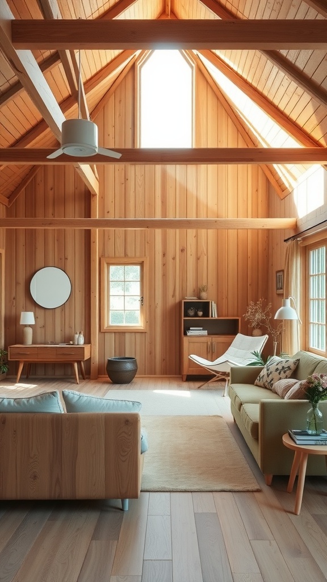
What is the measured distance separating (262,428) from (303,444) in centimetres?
40

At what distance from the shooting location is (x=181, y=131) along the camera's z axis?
8.05m

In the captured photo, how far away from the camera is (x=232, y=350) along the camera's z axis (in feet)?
23.1

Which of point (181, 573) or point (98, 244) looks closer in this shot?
point (181, 573)

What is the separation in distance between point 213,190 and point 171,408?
405 centimetres

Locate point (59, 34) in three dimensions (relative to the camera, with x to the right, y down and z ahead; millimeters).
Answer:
(-674, -1654, 3021)

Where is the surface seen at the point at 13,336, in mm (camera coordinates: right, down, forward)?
(-2566, 774, 8016)

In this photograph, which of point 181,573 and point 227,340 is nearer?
point 181,573

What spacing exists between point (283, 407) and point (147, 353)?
481 cm

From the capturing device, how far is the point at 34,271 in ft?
26.4

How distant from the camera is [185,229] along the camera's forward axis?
7430 millimetres

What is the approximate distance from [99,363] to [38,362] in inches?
40.9

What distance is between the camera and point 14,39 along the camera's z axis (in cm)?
303

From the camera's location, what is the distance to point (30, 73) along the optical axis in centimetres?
363

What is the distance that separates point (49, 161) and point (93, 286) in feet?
10.2

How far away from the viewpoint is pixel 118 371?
7301 millimetres

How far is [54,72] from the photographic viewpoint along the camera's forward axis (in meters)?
5.50

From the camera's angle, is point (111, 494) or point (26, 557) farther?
point (111, 494)

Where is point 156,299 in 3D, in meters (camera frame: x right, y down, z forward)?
(-0.11, 0.14, 8.03)

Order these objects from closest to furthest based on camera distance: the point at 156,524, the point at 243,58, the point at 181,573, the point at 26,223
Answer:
the point at 181,573 → the point at 156,524 → the point at 243,58 → the point at 26,223

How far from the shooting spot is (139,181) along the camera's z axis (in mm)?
8055

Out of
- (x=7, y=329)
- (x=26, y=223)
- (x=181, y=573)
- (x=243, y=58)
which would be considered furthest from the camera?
(x=7, y=329)

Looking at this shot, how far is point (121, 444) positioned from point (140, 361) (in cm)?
514
